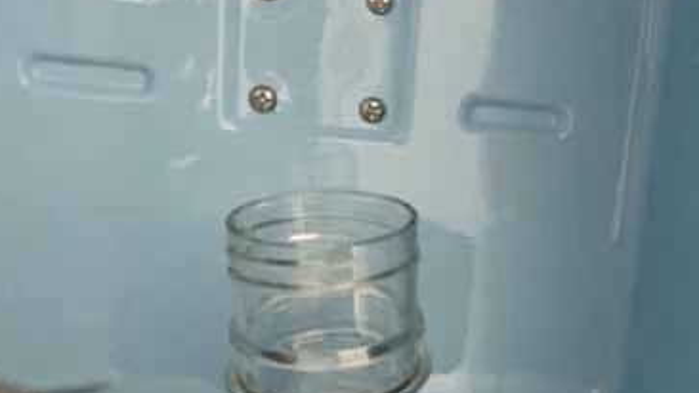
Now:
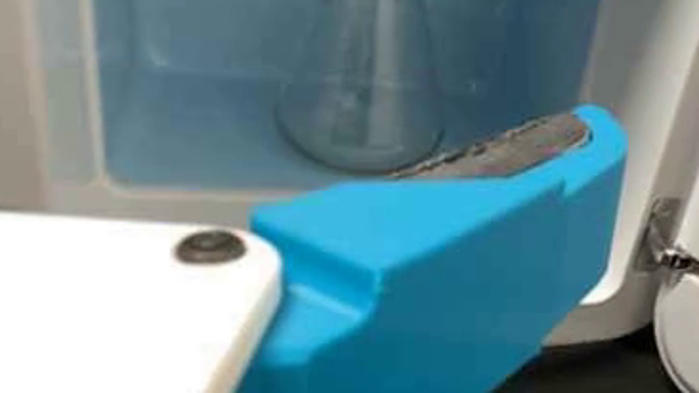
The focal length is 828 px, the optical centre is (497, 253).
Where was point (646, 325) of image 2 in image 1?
out of view
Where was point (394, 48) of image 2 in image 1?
hidden
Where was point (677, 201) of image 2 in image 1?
out of view
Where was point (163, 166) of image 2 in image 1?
out of view
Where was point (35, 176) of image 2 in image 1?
out of view
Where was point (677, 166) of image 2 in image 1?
out of view
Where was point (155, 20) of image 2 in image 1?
out of view
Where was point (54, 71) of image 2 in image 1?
out of view
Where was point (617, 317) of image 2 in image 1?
out of view
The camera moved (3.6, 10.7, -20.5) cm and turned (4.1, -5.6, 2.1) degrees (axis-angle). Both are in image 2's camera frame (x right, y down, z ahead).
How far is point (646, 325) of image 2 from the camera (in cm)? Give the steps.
In image 1: out of view, so can't triangulate
Depth ≈ 35.7 cm
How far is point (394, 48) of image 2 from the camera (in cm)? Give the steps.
In image 1: hidden, so can't triangulate
Depth ≈ 46.7 cm
